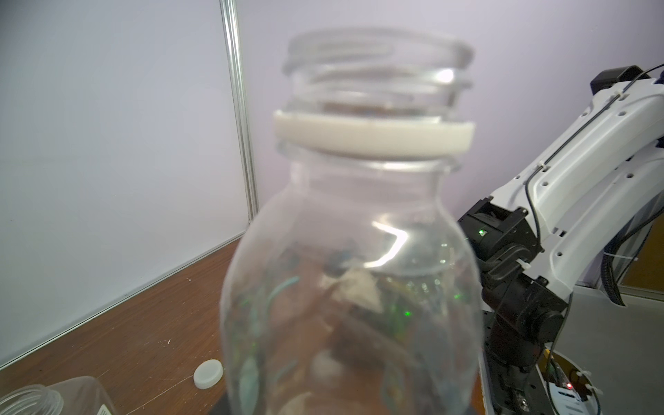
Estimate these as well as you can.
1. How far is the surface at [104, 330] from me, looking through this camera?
44.0 centimetres
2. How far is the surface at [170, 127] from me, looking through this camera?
55.8 centimetres
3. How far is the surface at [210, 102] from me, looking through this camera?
63.1 centimetres
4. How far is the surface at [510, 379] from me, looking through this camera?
33.5 centimetres
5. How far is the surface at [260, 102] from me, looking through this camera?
69.4 centimetres
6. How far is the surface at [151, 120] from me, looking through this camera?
52.1 centimetres
